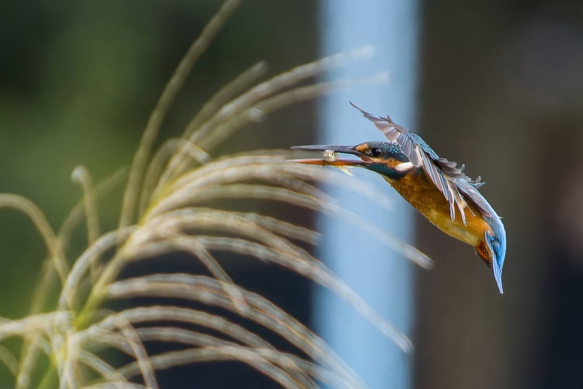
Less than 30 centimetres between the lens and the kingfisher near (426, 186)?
no
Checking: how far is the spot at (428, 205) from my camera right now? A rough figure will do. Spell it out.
thirty-nine centimetres
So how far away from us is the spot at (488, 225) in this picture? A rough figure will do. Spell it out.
forty centimetres
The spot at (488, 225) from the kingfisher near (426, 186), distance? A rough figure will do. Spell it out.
five centimetres
